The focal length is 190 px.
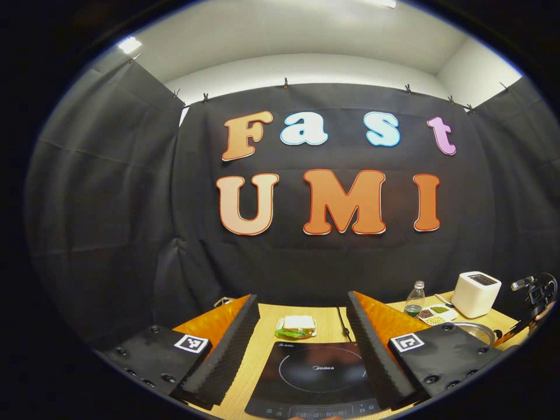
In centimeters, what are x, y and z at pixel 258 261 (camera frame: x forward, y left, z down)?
(80.8, 10.0, 26.2)

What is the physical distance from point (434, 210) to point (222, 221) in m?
0.99

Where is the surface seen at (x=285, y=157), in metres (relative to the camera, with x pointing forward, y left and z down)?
(0.782, -0.021, -0.260)

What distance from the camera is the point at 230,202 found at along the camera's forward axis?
83.6cm

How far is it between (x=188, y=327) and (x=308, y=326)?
1.910 feet

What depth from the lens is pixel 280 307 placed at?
2.392 feet

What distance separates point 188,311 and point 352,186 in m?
1.07

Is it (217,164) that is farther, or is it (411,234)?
(217,164)

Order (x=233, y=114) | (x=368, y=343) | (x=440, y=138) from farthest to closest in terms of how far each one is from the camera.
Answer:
(x=233, y=114) > (x=440, y=138) > (x=368, y=343)

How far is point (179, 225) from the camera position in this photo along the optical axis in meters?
0.86

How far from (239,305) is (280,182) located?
69.5cm

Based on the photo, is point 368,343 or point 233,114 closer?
point 368,343

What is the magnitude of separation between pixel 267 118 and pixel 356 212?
66.6cm

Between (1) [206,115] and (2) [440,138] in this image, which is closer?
(2) [440,138]

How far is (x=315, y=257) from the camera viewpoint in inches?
29.39

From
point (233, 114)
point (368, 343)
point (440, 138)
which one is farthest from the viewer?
point (233, 114)

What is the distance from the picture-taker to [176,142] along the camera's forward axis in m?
0.92

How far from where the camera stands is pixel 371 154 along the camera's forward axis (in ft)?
2.26

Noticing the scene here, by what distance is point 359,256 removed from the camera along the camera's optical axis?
2.295 ft

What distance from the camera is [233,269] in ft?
2.76

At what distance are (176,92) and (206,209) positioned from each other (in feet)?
3.93

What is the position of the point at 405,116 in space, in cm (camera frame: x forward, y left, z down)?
(65.3, -61.5, -54.5)

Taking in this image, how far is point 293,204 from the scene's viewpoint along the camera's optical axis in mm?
768
